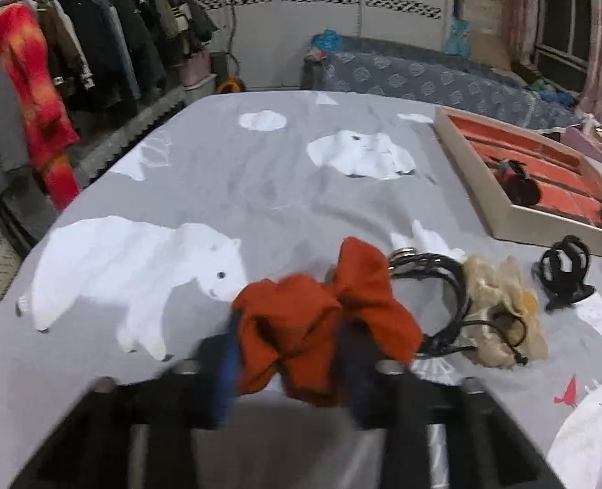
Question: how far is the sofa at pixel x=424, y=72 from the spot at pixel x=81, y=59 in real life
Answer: 158.6 centimeters

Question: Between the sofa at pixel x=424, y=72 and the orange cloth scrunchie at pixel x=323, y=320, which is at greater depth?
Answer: the sofa

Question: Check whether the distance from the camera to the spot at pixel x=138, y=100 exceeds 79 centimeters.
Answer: yes

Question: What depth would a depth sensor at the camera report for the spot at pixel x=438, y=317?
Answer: 14.5 centimeters

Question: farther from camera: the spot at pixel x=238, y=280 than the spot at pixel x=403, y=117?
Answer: no

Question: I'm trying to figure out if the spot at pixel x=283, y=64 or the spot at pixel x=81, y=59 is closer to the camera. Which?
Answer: the spot at pixel x=81, y=59

